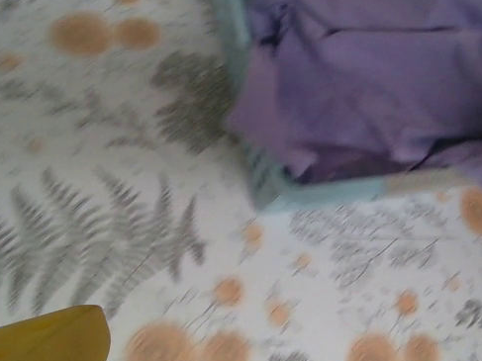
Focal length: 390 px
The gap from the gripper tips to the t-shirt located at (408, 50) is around two hundred fifteen millimetres.
